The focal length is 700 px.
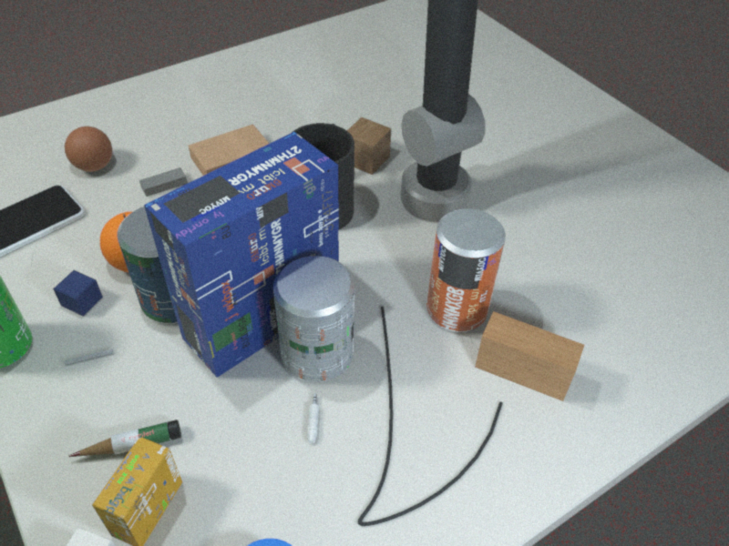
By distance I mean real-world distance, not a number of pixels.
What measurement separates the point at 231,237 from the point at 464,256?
0.21 meters

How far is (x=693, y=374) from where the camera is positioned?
71.0cm

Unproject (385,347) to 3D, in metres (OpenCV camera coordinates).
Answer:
(0.022, 0.076, 0.723)

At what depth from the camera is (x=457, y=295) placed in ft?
2.28

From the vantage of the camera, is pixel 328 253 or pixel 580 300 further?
pixel 580 300

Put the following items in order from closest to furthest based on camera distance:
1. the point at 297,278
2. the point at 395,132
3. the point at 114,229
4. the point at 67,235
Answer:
the point at 297,278, the point at 114,229, the point at 67,235, the point at 395,132

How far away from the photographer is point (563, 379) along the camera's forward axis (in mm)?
663

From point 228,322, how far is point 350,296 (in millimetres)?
120

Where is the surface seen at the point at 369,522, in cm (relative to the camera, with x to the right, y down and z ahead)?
(0.4, 21.2, 59.8)

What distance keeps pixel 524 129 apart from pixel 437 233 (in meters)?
0.38

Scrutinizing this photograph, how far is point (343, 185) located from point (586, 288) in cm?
29.6

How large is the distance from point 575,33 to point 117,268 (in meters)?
2.07

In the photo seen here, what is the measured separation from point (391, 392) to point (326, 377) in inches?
2.56

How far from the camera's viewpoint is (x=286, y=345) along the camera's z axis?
66.6cm

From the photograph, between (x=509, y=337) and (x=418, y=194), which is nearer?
(x=509, y=337)

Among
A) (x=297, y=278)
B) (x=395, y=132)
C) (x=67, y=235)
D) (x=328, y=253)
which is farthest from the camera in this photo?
(x=395, y=132)

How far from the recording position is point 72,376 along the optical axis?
69.5 cm

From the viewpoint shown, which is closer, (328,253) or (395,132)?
(328,253)

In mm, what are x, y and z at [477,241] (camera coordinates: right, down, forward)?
(106, -29, 660)

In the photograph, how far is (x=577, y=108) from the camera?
1020mm

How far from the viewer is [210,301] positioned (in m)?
0.62

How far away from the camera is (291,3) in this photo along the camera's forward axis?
2.50 m

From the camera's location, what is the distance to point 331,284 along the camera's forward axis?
636 millimetres
